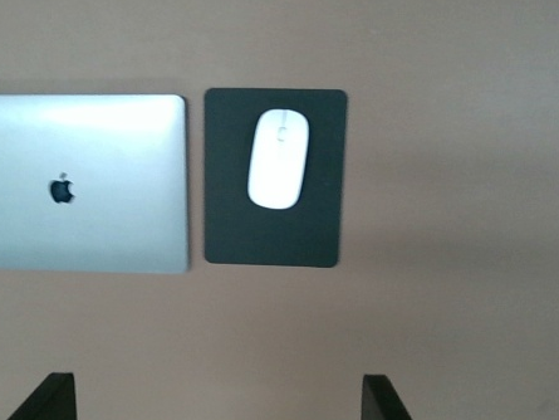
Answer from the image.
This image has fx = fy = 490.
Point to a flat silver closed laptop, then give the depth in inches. (63, 181), 22.3 in
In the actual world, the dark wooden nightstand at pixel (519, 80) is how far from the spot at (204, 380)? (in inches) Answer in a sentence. I can't find the dark wooden nightstand in this picture.
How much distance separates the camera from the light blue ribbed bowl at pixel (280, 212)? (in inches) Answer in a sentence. This image doesn't seem to have a light blue ribbed bowl in it.
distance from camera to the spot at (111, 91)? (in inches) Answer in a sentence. The spot at (111, 91) appears at a camera distance of 21.7 in.
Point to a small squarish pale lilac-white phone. The camera can't see the small squarish pale lilac-white phone from here.
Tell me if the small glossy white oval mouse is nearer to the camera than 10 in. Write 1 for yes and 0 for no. 0
